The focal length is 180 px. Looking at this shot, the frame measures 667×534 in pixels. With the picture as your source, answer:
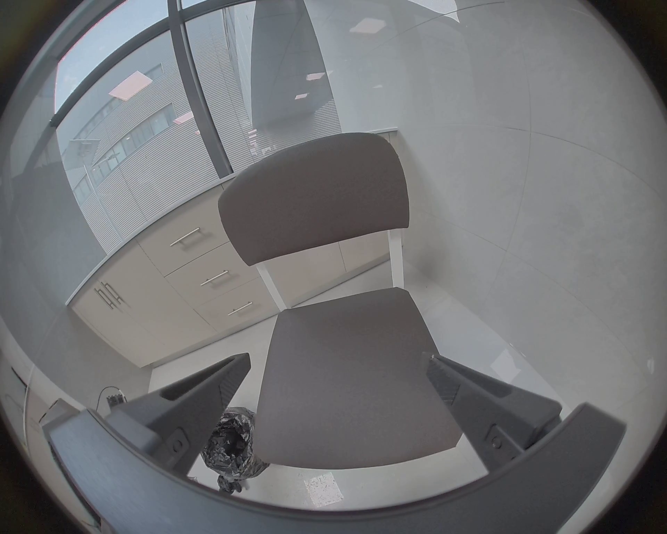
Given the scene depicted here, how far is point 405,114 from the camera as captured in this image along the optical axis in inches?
23.36

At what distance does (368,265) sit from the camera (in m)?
1.14

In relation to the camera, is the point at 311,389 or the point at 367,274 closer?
the point at 311,389

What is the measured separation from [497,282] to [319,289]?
2.989ft

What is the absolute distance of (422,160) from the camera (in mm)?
658

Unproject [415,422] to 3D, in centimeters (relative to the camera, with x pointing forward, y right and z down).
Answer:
(21.0, 12.8, 24.1)

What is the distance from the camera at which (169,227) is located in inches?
21.44

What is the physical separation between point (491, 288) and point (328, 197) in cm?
75.5

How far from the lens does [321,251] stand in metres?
0.90

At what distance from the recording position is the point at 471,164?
472 mm

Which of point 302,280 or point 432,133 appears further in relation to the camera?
point 302,280

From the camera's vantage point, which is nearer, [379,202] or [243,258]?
[379,202]

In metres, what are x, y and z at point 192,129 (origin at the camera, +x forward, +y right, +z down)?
(0.678, -0.779, -0.759)

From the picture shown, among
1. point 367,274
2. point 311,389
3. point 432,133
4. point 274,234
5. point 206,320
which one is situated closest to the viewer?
point 311,389

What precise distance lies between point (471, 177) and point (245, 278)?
1025mm

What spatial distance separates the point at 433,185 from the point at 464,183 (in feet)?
0.52

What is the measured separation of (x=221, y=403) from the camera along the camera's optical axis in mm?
59

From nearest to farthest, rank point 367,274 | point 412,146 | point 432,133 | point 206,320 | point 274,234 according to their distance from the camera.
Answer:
point 274,234 < point 432,133 < point 412,146 < point 206,320 < point 367,274

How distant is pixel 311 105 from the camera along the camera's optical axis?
0.91 metres

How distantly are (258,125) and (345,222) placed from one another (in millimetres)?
1033

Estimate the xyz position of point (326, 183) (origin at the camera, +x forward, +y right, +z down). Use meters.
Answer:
(0.310, -0.013, -0.152)

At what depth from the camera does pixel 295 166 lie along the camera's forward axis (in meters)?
0.29

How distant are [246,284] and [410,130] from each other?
1.03m
